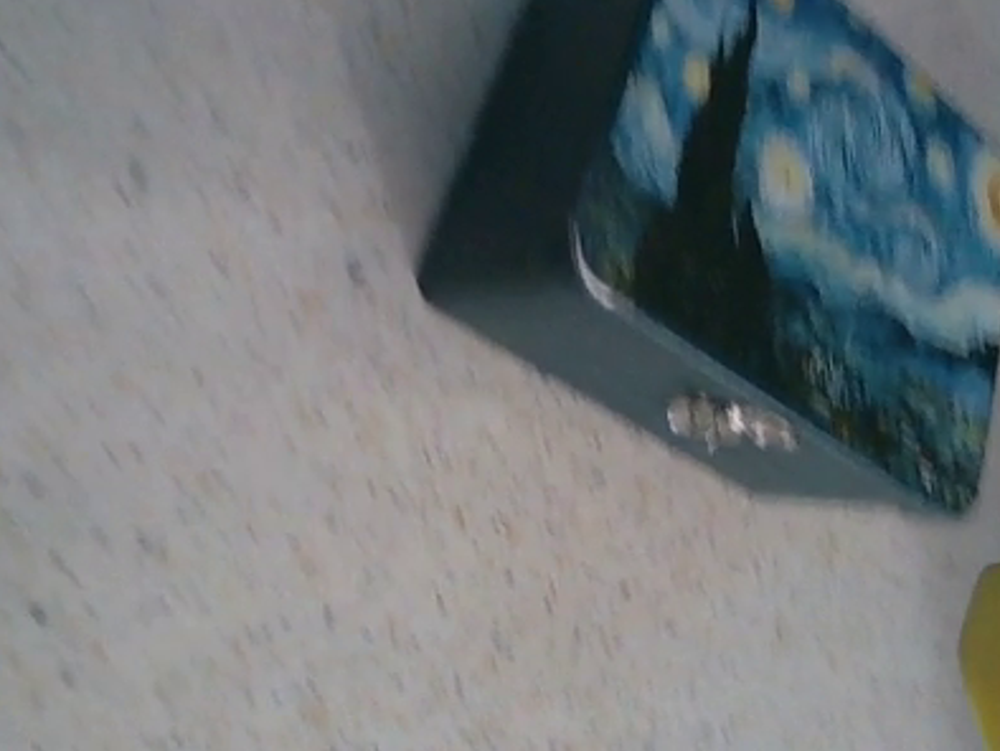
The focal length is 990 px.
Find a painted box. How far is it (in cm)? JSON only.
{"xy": [722, 211], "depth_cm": 25.4}
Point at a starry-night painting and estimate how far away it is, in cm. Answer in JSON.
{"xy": [790, 199], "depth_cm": 27.0}
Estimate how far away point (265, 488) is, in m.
0.256
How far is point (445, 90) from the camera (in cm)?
30.5
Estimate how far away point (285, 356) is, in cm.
26.4
